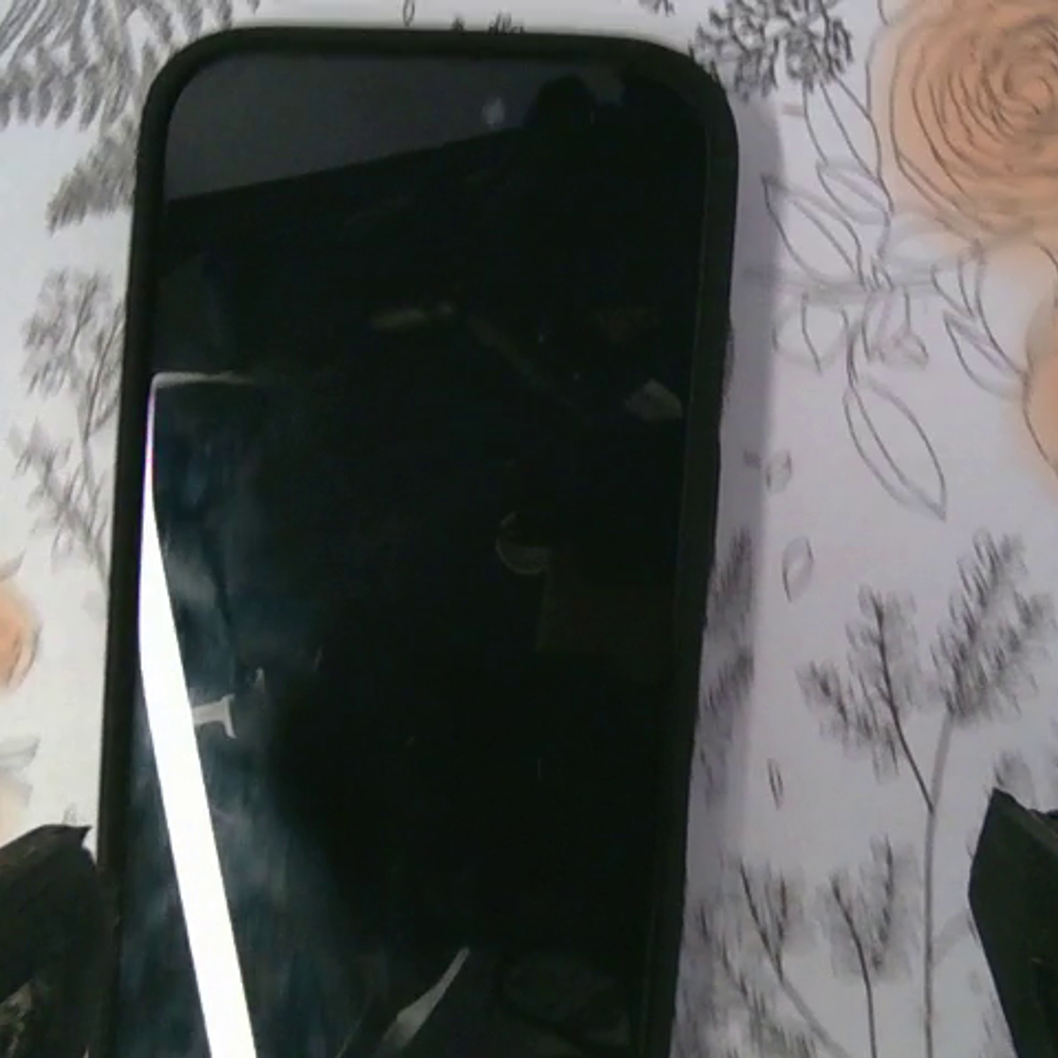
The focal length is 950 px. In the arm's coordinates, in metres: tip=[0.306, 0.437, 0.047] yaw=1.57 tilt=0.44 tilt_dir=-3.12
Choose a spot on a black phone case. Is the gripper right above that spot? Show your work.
Black phone case: pixel (715, 309)
Going straight down, the gripper lands at: (567, 792)
Error right in the image ≈ 0.020 m
Error up in the image ≈ 0.064 m
Image right, in the arm's axes = (cos(yaw), sin(yaw)) = (cos(1.57), sin(1.57)) = (0.001, 1.000)
Image up, in the arm's axes = (-sin(yaw), cos(yaw)) = (-1.000, 0.001)
Move = error right · image right + error up · image up = 0.020 · (0.001, 1.000) + 0.064 · (-1.000, 0.001) = (-0.064, 0.020) m
Goal = tip + move = (0.306, 0.437) + (-0.064, 0.020) = (0.242, 0.457) m
Length of the move = √((-0.064)² + 0.020²) = 0.067 m
Lined up (within 0.02 m)? 0.067 ≥ 0.02, so no
